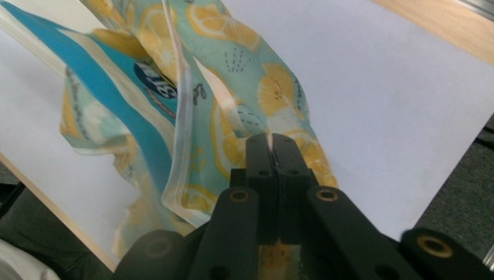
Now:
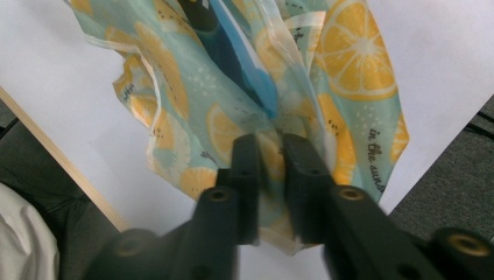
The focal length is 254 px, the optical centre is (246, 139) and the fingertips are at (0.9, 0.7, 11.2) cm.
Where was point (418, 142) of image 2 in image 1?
[406, 198]
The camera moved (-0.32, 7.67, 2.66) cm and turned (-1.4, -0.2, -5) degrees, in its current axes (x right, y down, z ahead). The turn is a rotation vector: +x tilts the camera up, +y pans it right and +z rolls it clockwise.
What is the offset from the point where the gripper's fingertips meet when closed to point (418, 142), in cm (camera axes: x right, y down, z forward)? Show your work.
Same point in image 1: (406, 198)
Lens distortion: small
Corrected for the turn = (406, 198) rotated by (1.4, 0.2, 5) degrees = (401, 205)
Disparity in y = 205 - 142 = 63 px
Pixels from centre = 205 - 139 = 66 px
Depth = (focal length × move down - pixels from centre × move ahead) / disparity = (254 × 7.67 - 66 × 2.66) / 63 = (1948.18 - 175.56) / 63 = 1772.62 / 63 = 28.1 cm
Right of the camera ≈ 19.2 cm
Down from the camera ≈ 0.4 cm
From the fingertips = (right, down, depth) - fingertips = (19.2, 0.4, 28.1) - (0.9, 0.7, 11.2) = (18.3, -0.3, 16.9) cm
Between the fingers? no
